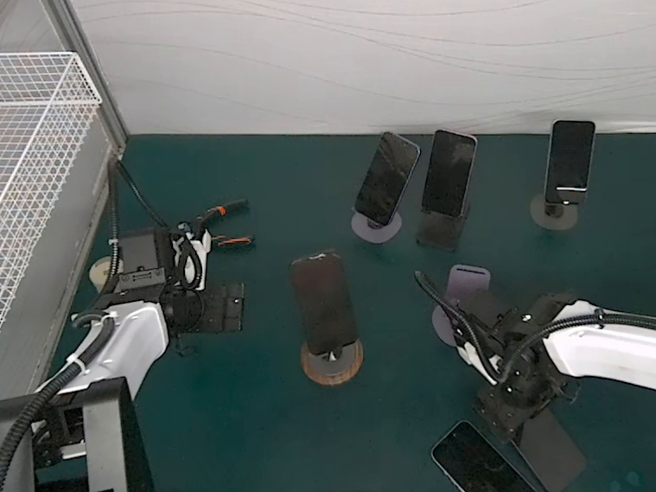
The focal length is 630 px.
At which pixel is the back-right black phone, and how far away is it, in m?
(572, 149), 1.053 m
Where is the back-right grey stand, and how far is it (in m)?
(550, 215), 1.129 m
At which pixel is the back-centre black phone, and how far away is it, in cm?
(448, 179), 104.0 cm
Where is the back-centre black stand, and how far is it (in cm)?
(440, 231), 111.1 cm
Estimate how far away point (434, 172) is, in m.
1.047
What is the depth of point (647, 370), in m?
0.549
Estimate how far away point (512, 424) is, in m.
0.788
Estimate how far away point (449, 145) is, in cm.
101.0
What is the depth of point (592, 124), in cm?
102.4
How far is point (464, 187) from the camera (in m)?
1.035
